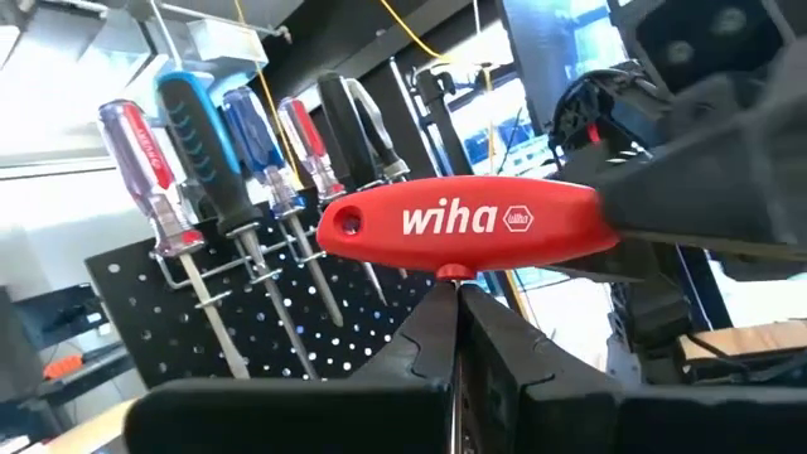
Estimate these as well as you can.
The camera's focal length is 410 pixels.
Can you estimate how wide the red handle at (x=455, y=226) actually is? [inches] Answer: 1.0 in
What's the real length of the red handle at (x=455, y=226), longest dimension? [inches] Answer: 2.8 in
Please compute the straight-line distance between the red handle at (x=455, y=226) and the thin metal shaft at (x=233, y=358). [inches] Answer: 10.1 in
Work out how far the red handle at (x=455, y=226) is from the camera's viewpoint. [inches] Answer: 4.0 in
